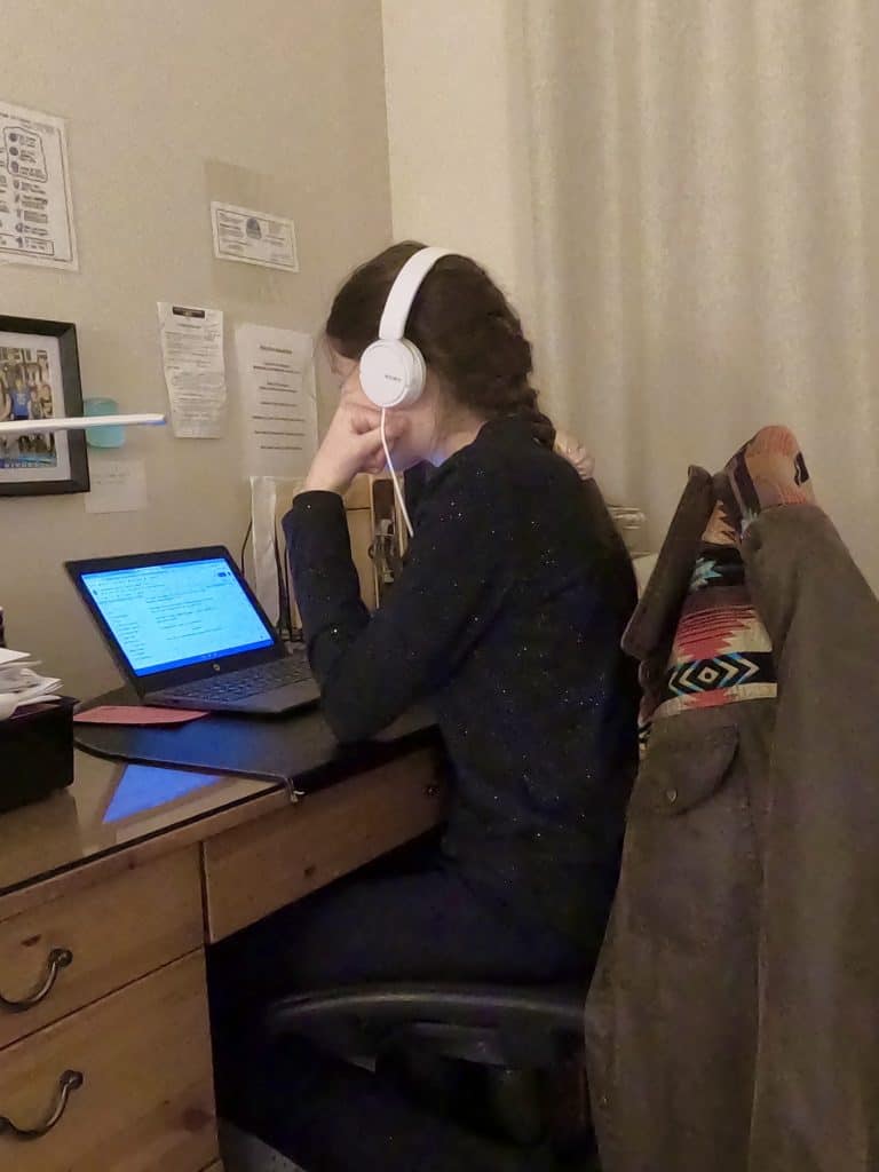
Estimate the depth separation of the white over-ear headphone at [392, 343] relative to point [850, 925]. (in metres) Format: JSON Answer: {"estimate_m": 0.43}
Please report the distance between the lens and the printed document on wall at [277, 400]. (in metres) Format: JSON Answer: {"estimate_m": 2.49}
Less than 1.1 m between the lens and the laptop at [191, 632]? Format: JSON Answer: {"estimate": false}
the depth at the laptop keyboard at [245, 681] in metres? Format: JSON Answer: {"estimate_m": 2.05}
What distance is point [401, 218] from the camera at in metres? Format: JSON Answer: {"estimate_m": 2.75}
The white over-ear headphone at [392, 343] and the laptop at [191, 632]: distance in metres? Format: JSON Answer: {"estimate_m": 0.52}
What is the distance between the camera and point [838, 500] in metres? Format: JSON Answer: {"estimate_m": 2.27}
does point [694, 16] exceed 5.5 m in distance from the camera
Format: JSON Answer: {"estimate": false}
